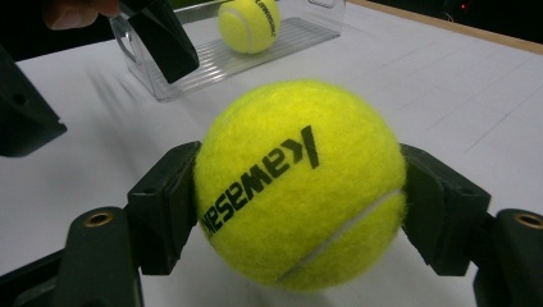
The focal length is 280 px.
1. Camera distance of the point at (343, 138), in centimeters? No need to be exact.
7 cm
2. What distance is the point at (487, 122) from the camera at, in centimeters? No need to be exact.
22 cm
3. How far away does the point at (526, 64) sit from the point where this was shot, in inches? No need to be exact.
11 in
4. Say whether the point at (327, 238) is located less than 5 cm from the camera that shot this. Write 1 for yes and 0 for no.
0
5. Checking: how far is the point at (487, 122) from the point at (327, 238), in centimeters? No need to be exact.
22 cm
